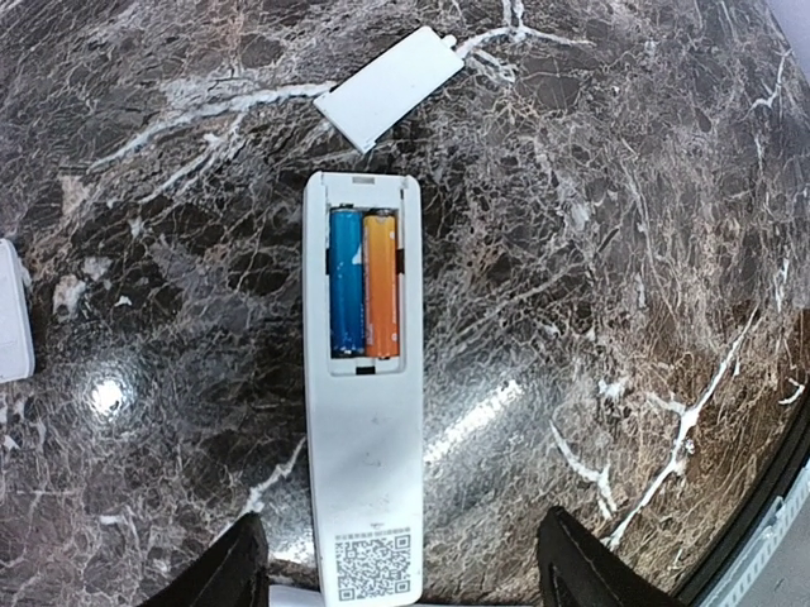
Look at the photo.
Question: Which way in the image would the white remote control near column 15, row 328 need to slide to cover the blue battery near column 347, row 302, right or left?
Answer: right

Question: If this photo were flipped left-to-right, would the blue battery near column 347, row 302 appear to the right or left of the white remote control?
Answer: left

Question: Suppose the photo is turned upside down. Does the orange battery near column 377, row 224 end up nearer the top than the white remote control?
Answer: no

